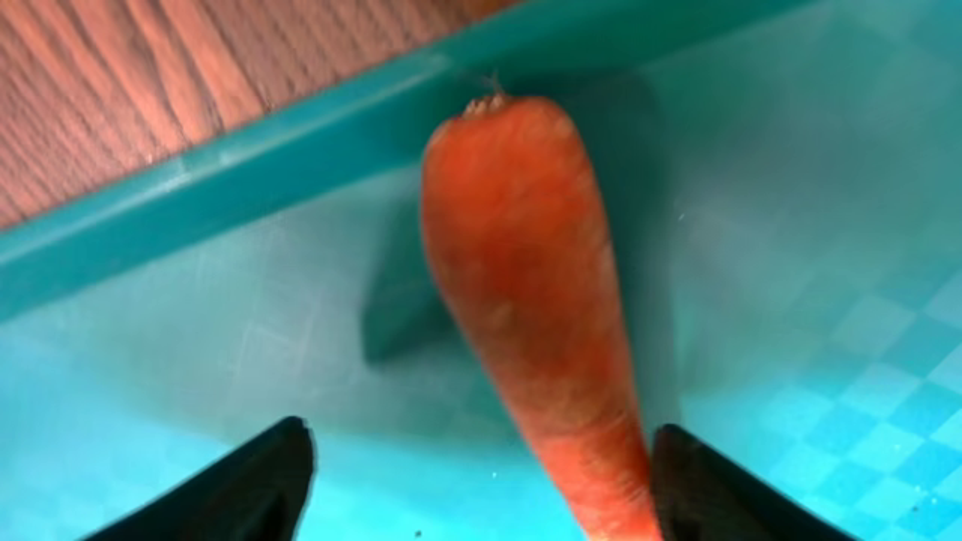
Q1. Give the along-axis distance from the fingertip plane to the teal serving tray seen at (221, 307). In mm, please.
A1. 22 mm

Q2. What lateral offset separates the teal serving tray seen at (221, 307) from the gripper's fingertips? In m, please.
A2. Left by 0.057 m

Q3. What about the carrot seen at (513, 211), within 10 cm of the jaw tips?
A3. Yes

